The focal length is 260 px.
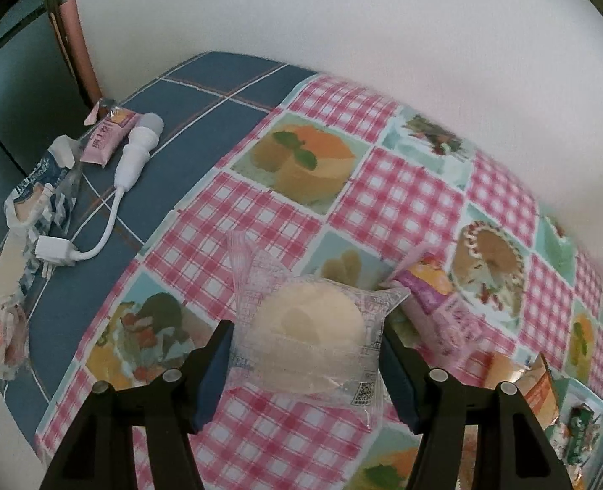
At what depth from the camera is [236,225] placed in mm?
224

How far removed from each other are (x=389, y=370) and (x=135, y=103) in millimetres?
481

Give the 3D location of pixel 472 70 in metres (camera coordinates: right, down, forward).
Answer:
(0.222, -0.232, 0.224)

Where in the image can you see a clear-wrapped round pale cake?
(310, 335)

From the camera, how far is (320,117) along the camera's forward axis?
0.286 metres

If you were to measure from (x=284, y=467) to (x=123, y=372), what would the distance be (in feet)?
0.495

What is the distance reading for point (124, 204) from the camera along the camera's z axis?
0.229 metres

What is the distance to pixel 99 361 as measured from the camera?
15.8cm

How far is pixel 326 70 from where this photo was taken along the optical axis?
0.352 metres

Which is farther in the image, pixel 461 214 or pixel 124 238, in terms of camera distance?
pixel 461 214

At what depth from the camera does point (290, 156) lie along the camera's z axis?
0.263 meters

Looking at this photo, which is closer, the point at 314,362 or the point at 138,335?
the point at 314,362

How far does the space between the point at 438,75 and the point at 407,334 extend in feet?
1.085

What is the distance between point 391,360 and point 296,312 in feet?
0.138

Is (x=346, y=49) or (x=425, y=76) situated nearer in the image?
(x=425, y=76)

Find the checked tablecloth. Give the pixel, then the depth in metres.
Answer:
[400,197], 0.248 metres

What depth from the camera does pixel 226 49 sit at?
396 millimetres

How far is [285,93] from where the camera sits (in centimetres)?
32.3

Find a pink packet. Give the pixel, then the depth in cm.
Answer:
(108, 138), 24.1 cm

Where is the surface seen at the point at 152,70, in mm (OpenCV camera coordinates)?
(-434, -518, 535)
